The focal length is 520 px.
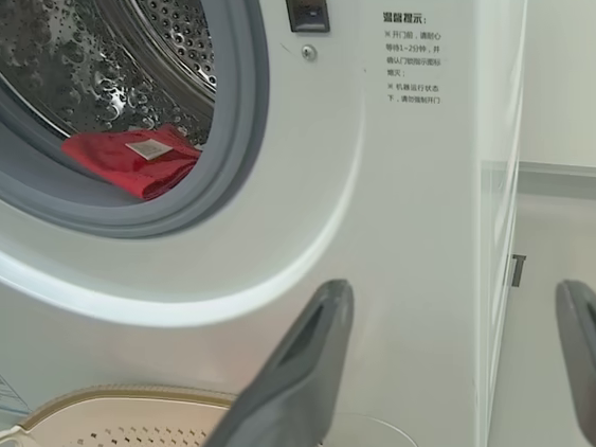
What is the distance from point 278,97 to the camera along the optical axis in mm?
305

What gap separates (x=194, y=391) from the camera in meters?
0.47

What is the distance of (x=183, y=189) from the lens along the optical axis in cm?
36.8

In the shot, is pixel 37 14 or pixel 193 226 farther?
pixel 37 14

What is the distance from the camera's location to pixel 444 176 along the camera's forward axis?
10.66 inches

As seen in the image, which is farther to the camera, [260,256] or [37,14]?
[37,14]

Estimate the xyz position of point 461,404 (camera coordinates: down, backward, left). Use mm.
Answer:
(136, -373, -120)

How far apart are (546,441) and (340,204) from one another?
370 millimetres

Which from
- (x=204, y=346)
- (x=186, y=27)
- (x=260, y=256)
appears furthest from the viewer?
(x=186, y=27)

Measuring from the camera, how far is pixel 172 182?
44.0 cm

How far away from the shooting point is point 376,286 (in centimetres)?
33.5

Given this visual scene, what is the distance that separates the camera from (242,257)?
15.30 inches

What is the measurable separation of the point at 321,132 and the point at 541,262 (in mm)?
544

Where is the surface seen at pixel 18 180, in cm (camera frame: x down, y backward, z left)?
(-3.0, -43.8, 19.7)

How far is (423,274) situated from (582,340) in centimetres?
23.9

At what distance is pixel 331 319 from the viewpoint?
8.8cm

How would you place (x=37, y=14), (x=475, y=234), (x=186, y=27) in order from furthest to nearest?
(x=186, y=27) > (x=37, y=14) > (x=475, y=234)

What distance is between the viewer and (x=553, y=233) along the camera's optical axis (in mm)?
766

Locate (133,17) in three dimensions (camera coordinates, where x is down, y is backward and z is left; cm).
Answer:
(-24.2, -68.7, 18.6)

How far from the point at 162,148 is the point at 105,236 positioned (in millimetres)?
89

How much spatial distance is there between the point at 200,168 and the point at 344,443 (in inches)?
10.40

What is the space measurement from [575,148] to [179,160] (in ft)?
2.08
